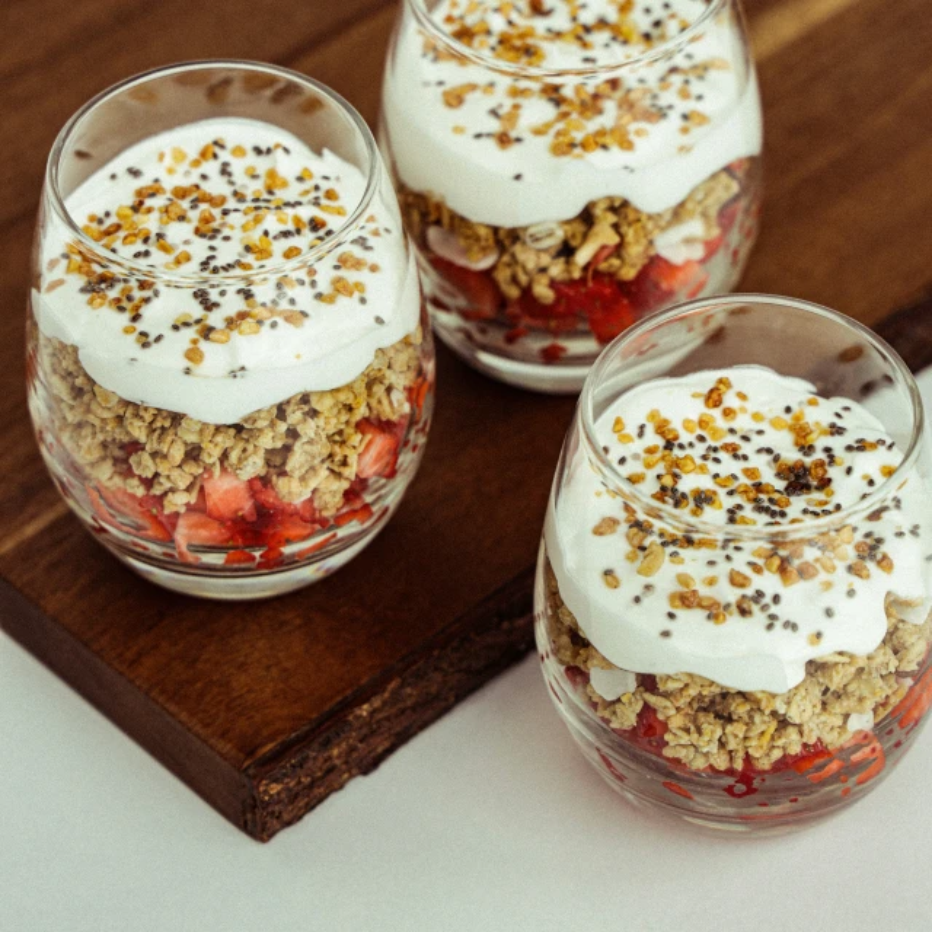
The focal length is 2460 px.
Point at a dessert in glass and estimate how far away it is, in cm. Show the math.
Position in the image: (224, 328)
Edge pixels: (198, 66), (251, 594)
Span in the image = sqrt((251 - 198)^2 + (594 - 66)^2) = 531 px
Actual span ≈ 11.0 cm
Depth = focal length * actual span / span in the image = 2460 * 11.0 / 531 = 51.0 cm
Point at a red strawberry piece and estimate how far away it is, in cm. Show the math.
Position in the image: (133, 513)
Edge pixels: (98, 491), (171, 535)
Span in the image = sqrt((171 - 98)^2 + (535 - 491)^2) = 85 px
Actual span ≈ 1.8 cm
Depth = focal length * actual span / span in the image = 2460 * 1.8 / 85 = 52.1 cm
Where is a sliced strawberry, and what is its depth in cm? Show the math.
Position in the image: (472, 289)
Edge pixels: (431, 257), (497, 313)
Span in the image = sqrt((497 - 431)^2 + (313 - 257)^2) = 87 px
Actual span ≈ 2.0 cm
Depth = focal length * actual span / span in the image = 2460 * 2.0 / 87 = 56.6 cm
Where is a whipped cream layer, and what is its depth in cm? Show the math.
Position in the image: (229, 258)
Edge pixels: (42, 275), (412, 267)
Span in the image = sqrt((412 - 42)^2 + (275 - 267)^2) = 370 px
Actual span ≈ 7.6 cm
Depth = focal length * actual span / span in the image = 2460 * 7.6 / 370 = 50.5 cm
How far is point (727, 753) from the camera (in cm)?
47.5
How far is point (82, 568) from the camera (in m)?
0.557
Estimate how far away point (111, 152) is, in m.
0.536
